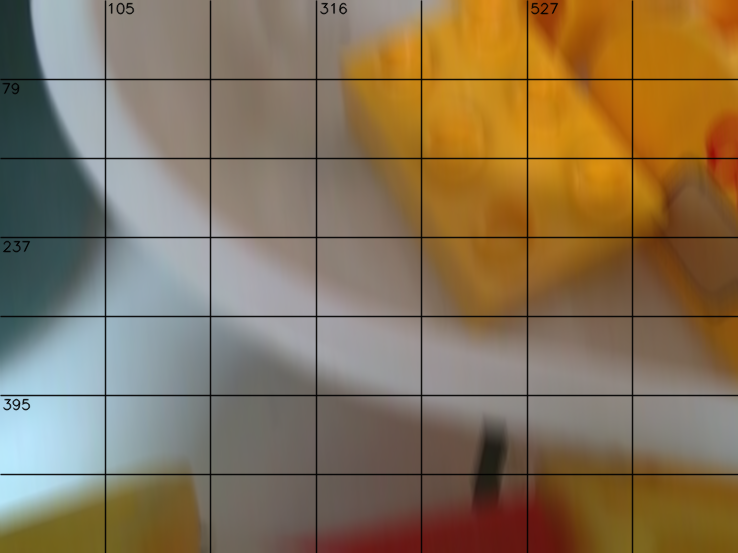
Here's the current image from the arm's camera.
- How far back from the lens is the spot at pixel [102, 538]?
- 70 mm
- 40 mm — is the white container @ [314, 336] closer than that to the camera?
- no
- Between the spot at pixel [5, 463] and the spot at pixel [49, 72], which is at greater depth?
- the spot at pixel [5, 463]
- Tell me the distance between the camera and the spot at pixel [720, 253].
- 98 mm
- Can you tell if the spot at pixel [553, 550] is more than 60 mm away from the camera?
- yes
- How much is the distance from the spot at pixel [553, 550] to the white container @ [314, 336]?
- 46 mm
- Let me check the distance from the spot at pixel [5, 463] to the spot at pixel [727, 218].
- 120 mm
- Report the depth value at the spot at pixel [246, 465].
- 109 mm
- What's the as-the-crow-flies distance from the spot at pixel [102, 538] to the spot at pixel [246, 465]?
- 40 mm
